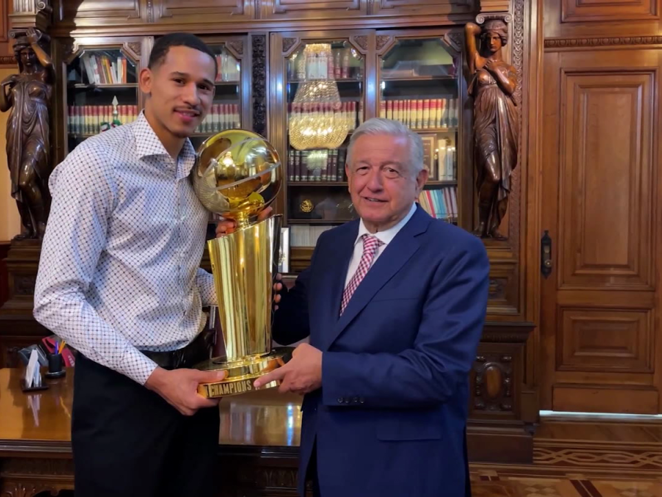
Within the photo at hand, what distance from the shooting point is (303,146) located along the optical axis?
13.5ft

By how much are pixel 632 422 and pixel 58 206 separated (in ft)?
13.3

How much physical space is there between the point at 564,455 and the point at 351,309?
277 cm

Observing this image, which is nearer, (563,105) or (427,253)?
(427,253)

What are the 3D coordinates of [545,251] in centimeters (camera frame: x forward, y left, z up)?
(420, -139, -2)

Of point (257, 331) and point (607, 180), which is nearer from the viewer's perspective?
point (257, 331)

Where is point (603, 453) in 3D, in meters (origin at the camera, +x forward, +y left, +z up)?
(3.59, -1.50, -1.14)

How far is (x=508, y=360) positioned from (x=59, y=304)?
2.88m

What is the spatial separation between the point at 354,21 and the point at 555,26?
1317 mm

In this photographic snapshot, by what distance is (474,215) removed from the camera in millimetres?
3993

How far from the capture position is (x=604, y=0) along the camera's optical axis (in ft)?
13.6

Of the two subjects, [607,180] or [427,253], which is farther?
[607,180]

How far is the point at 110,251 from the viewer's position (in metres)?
1.24

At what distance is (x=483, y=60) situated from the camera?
12.1 ft

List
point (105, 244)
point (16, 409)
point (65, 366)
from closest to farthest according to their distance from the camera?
point (105, 244) → point (16, 409) → point (65, 366)

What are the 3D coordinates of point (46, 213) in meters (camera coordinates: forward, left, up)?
(3.96, 1.84, 0.23)

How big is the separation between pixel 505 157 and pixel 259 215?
2.53 meters

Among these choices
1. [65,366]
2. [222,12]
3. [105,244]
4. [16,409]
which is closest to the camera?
[105,244]

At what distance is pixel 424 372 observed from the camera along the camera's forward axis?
1.21m

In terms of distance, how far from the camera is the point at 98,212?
1.20 metres

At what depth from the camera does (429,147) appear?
4072 mm

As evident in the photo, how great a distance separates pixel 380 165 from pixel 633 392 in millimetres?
3702

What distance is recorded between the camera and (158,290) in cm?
126
